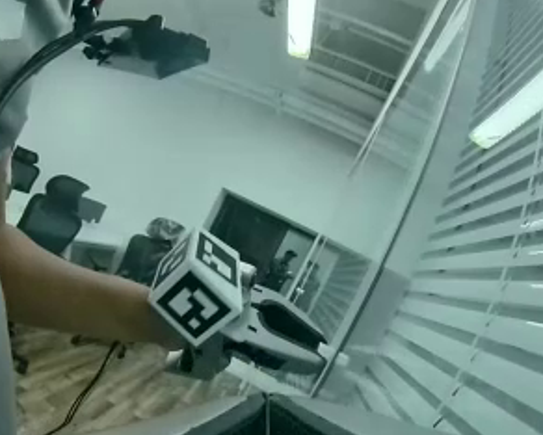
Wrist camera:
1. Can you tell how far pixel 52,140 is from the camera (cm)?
351.1 cm.
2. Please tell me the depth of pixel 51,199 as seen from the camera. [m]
1.520 m.
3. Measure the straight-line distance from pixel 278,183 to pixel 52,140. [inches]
132.2 in.
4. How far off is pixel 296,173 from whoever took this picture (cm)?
342.4 cm.
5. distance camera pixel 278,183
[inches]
134.6 in.
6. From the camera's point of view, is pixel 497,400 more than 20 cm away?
No.
